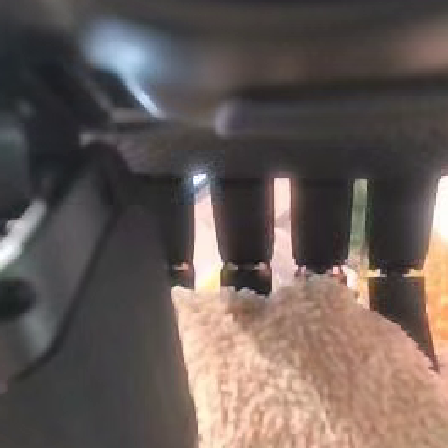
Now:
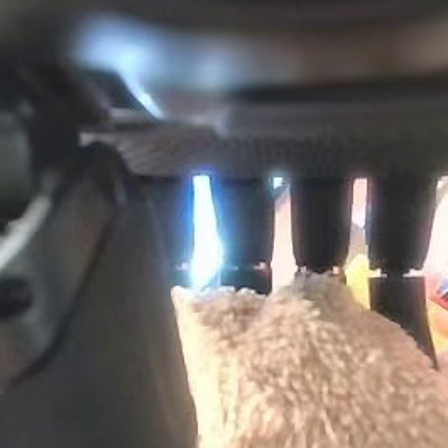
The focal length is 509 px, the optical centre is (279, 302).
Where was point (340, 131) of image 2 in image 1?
on the gripper
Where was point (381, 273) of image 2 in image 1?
on the gripper
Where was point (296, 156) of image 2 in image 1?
on the gripper
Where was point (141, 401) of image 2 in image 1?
on the gripper
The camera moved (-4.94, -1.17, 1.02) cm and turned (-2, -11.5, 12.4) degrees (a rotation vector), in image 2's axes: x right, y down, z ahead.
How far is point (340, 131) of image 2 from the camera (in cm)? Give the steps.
Same point in image 1: it moves with the camera, so can't triangulate
Depth ≈ 6.2 cm
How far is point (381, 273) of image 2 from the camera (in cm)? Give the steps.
Same point in image 1: it moves with the camera, so can't triangulate
Depth ≈ 12.7 cm
